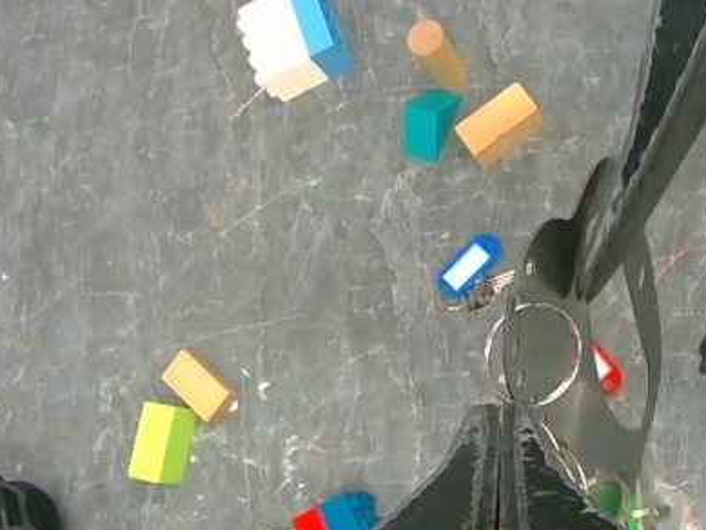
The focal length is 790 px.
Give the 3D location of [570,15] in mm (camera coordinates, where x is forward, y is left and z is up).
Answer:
(513, -145, 165)

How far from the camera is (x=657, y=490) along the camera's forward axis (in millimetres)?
414

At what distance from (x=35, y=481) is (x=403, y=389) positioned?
0.939ft

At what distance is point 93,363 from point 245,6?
0.908ft

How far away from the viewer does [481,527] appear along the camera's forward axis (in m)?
0.09

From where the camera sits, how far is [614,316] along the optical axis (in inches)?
17.70

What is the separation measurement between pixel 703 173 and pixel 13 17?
0.58 meters

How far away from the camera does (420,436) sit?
485mm

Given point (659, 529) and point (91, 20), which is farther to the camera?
point (91, 20)

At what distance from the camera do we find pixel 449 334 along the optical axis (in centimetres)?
49.4

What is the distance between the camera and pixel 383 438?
0.49 metres

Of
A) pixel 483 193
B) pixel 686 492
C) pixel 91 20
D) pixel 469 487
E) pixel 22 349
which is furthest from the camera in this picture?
pixel 91 20

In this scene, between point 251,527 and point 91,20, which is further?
point 91,20

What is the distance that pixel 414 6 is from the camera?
567mm

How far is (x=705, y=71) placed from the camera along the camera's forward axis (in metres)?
0.15

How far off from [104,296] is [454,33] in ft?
1.04

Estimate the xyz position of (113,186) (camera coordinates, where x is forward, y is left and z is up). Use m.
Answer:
(0.642, 0.174, 0.057)

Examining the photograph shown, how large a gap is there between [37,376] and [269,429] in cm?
19.9

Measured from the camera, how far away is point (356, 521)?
0.46 meters

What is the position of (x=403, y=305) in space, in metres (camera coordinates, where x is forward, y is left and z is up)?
(0.512, -0.035, -0.027)

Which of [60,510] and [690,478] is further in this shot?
[60,510]

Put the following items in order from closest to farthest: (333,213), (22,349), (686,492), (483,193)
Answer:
(686,492) < (483,193) < (333,213) < (22,349)

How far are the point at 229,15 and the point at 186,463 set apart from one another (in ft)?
1.09
